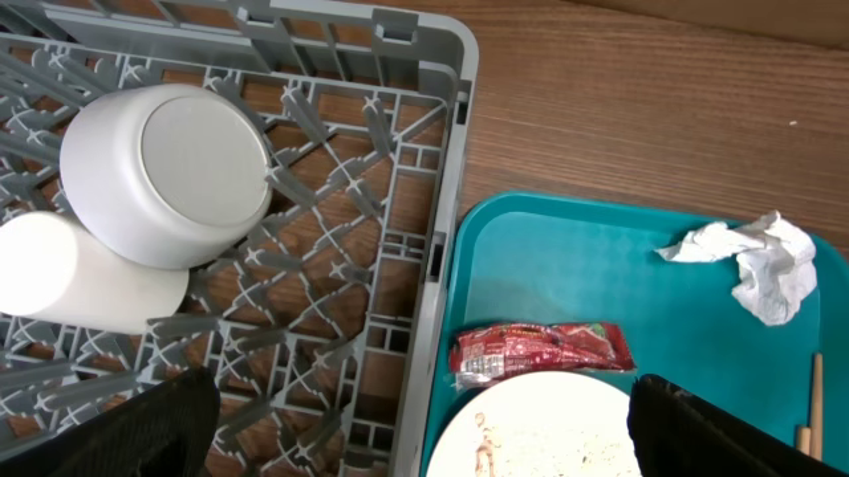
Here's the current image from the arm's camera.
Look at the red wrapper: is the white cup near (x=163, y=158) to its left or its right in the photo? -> Left
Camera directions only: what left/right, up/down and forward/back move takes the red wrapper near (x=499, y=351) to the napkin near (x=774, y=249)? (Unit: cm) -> Right by 20.7 cm, up by 7.4 cm and forward by 0.5 cm
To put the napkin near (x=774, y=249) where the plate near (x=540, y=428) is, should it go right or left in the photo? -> Left
